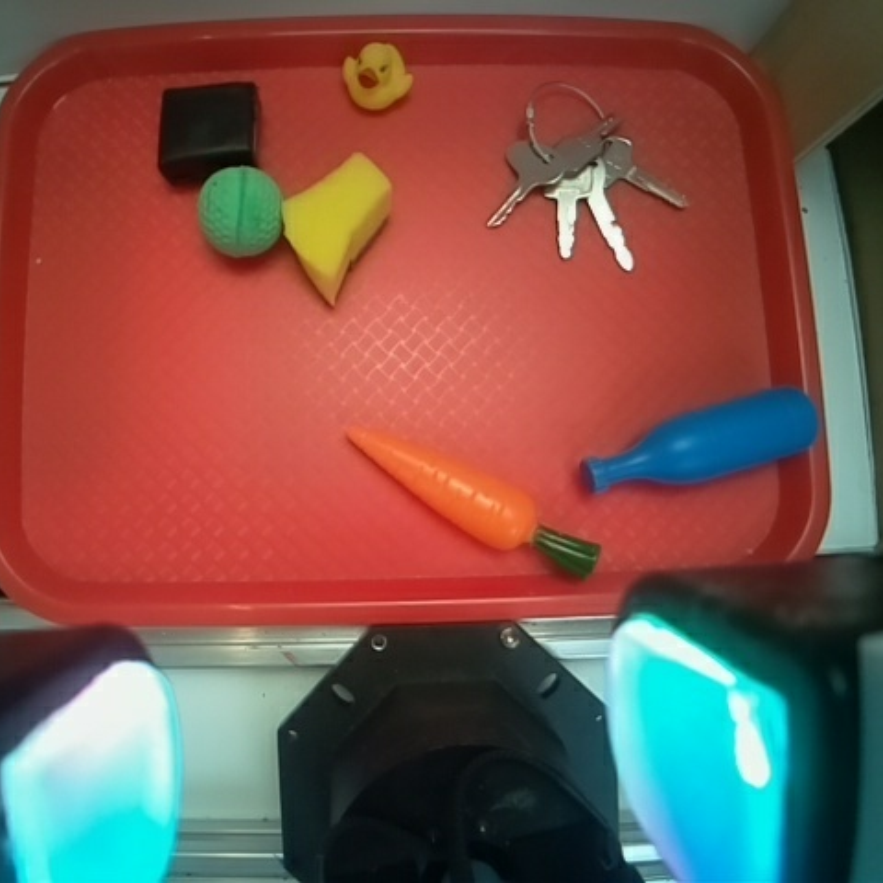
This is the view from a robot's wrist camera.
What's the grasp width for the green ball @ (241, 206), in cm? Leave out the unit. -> 4.0
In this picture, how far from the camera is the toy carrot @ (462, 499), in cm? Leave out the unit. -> 29.7
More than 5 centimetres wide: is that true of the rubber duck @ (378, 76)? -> no
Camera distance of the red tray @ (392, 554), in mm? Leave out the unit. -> 312
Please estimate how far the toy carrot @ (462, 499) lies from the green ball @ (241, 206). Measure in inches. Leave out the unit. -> 7.1
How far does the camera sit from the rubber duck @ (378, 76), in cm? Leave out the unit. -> 32.1
